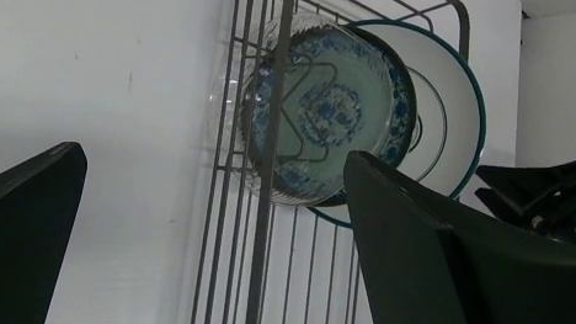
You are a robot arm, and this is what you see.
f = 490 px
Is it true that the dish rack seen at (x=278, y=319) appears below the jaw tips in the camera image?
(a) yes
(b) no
a
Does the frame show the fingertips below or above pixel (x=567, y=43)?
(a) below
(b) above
a
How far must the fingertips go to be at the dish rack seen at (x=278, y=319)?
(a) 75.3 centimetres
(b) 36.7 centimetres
b
